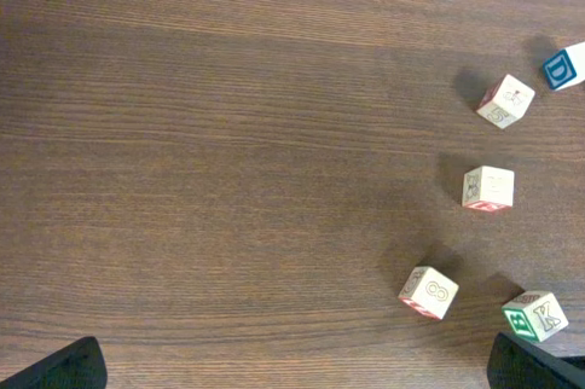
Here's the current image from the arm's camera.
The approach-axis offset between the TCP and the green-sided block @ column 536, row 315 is 17.8cm.
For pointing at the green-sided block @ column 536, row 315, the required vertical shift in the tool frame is down.
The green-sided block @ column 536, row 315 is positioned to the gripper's right.
